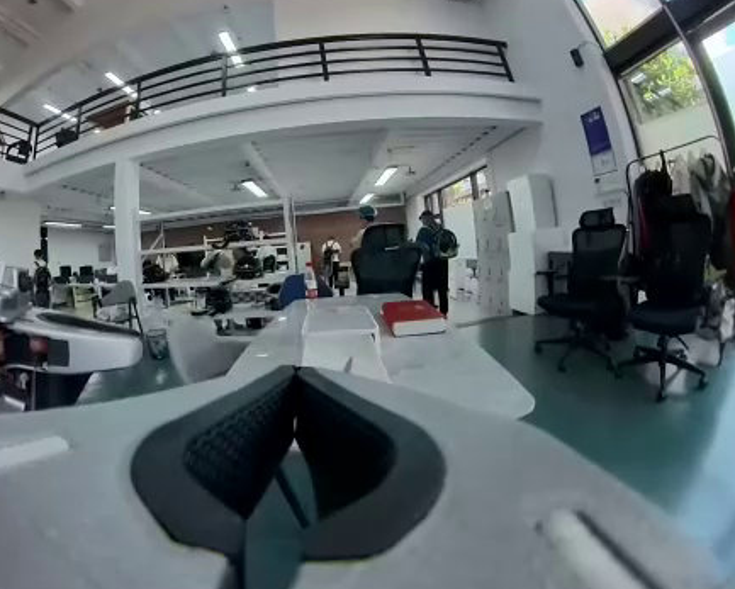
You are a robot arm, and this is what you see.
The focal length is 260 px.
Of the spot at pixel [333, 326] and the spot at pixel [504, 55], the one with the larger depth is the spot at pixel [504, 55].
As the crow flies, the spot at pixel [438, 345] to the spot at pixel [504, 275] is 11.0 ft.
Measured in 3D, the distance from the spot at pixel [333, 326] to the spot at pixel [68, 233] is 22.4 ft.
Between the spot at pixel [504, 275] and the spot at pixel [438, 345], the one that comes first in depth is the spot at pixel [438, 345].
Measured from the camera, the spot at pixel [435, 73] is 8.3 ft away.
The spot at pixel [221, 99] has a depth from the camera of 6.2 ft.
The distance between the lens and the spot at pixel [68, 233] is 10.2 ft.
The segment joining the spot at pixel [435, 73] and the spot at pixel [504, 55] has a length of 4.2 ft.
